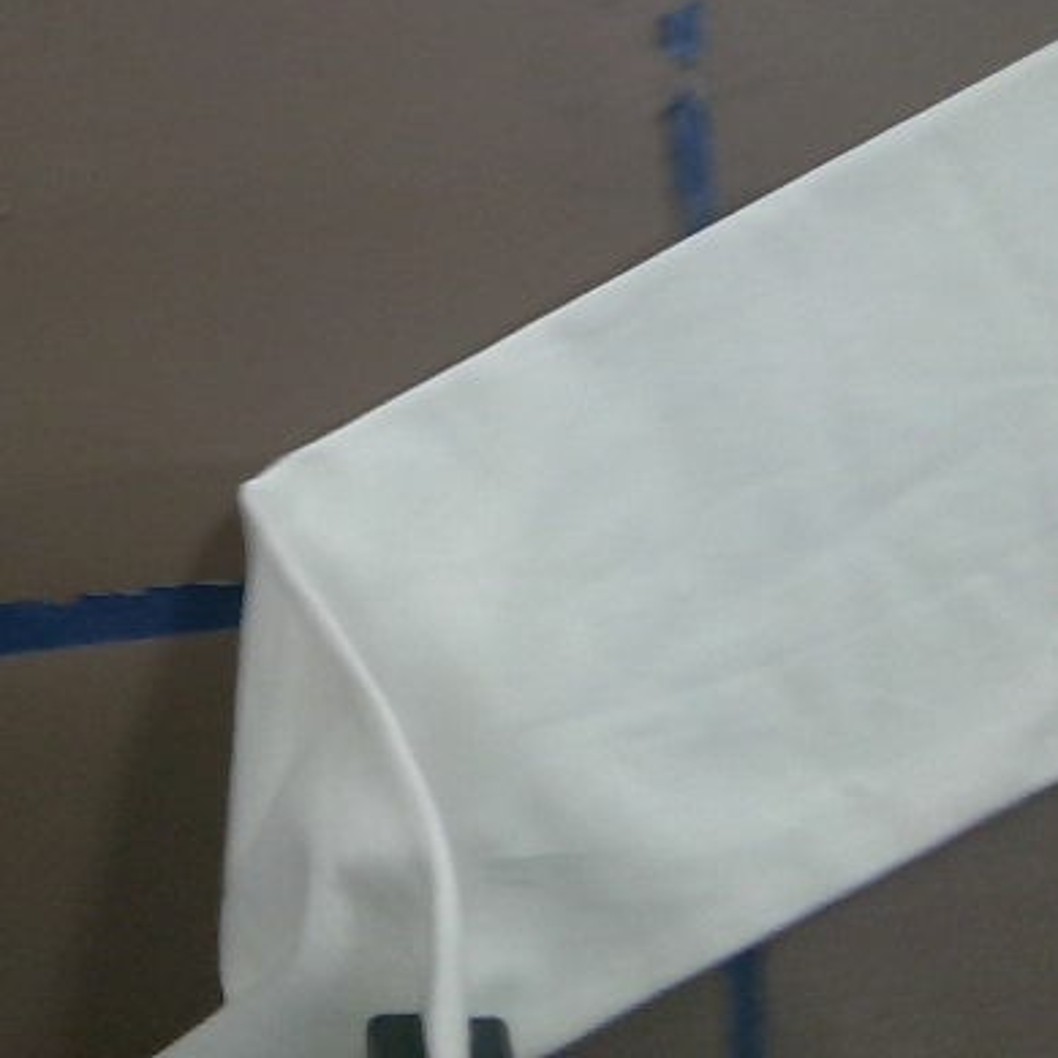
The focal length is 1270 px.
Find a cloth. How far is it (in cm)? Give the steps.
Location: (803, 548)
Edge pixels: (582, 300), (885, 872)
Size in the image = sqrt((885 - 582)^2 + (872 - 300)^2) = 647 px
Actual size: about 14.0 cm
Distance from the camera = focal length * actual size / size in the image = 1270 * 14.0 / 647 = 27.5 cm
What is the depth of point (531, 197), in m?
0.28
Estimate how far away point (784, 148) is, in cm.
29.3
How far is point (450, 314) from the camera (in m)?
0.27
